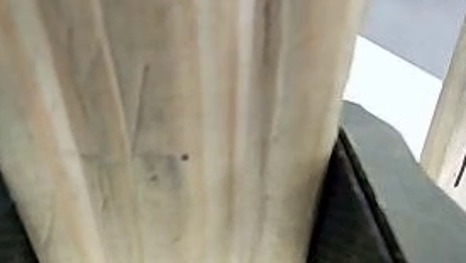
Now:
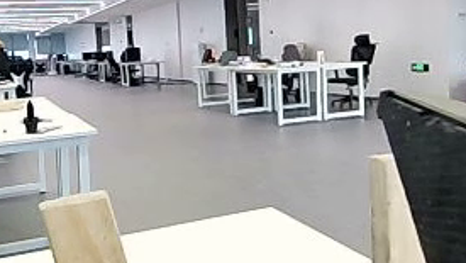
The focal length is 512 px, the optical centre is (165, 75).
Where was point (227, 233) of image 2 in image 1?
hidden
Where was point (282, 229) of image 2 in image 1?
hidden
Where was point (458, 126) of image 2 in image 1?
on the gripper
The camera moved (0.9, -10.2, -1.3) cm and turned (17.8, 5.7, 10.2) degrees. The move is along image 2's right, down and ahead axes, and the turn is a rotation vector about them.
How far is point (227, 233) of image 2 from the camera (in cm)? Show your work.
Match in image 1: hidden, so can't triangulate
Depth by eye ≈ 85.1 cm
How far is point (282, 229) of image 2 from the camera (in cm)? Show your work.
Match in image 1: hidden, so can't triangulate
Depth by eye ≈ 84.7 cm
